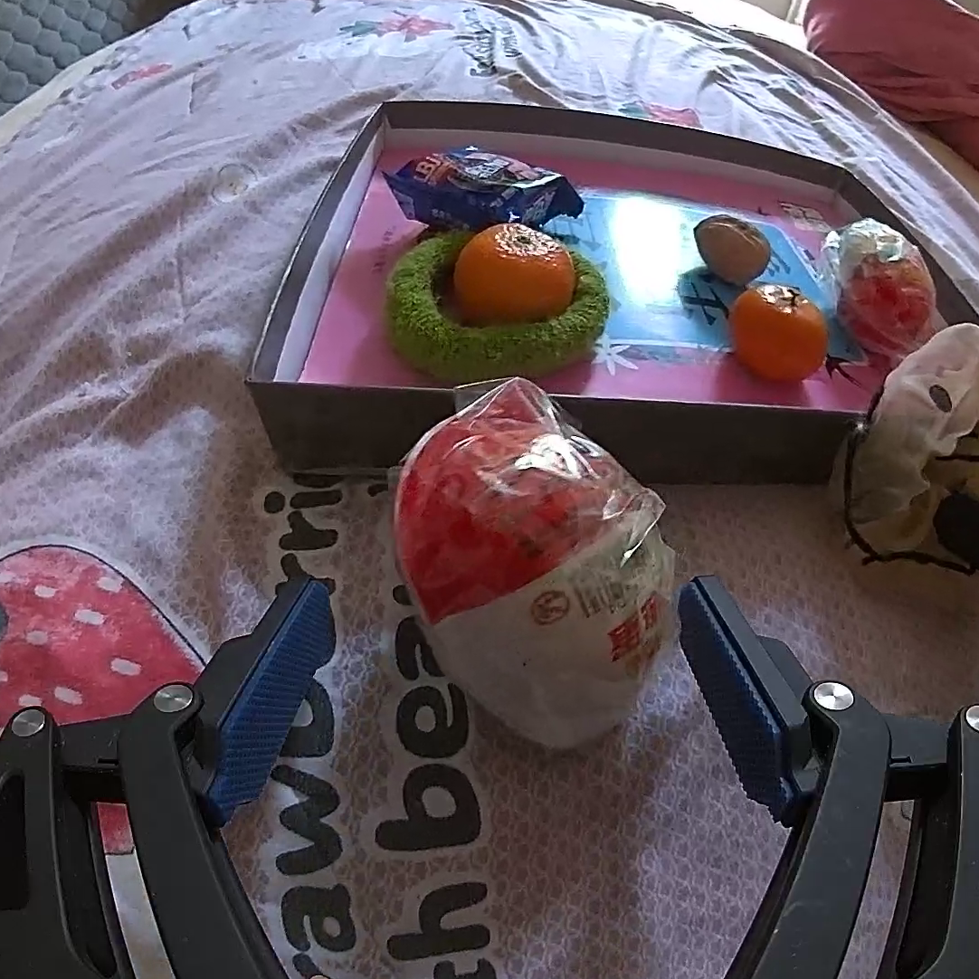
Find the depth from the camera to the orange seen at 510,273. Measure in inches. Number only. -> 6.7
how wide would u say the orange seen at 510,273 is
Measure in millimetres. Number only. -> 40
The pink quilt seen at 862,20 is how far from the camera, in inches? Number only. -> 21.3
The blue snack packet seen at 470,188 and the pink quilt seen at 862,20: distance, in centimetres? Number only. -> 84.1
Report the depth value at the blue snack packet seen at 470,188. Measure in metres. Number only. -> 0.202
